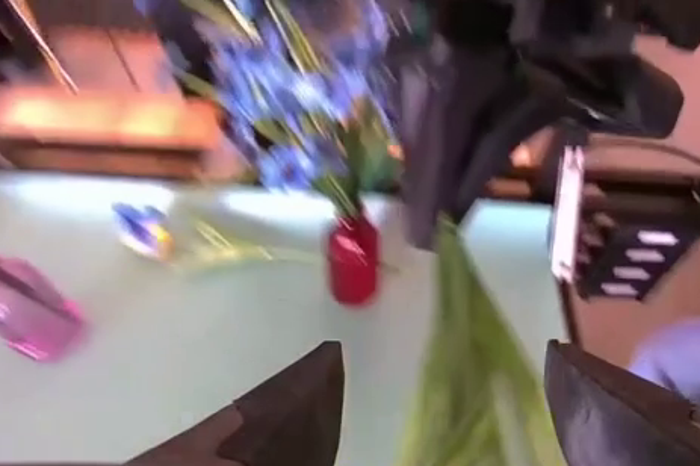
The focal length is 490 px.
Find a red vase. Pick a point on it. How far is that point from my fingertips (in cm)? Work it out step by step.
Where the fingertips would meet: at (449, 362), depth: about 11.0 cm
Red vase: at (353, 260), depth: about 48.0 cm
Forward = object depth - fingertip depth = 48.0 - 11.0 = 37.0 cm
Right of the fingertips: about -5.9 cm
Down from the fingertips: about -3.5 cm
Distance = sqrt(forward^2 + right^2 + down^2) = sqrt(37.0^2 + (-5.9)^2 + (-3.5)^2) = 37.6 cm
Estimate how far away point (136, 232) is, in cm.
56.1
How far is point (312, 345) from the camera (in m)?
0.515
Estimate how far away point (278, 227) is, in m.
0.594
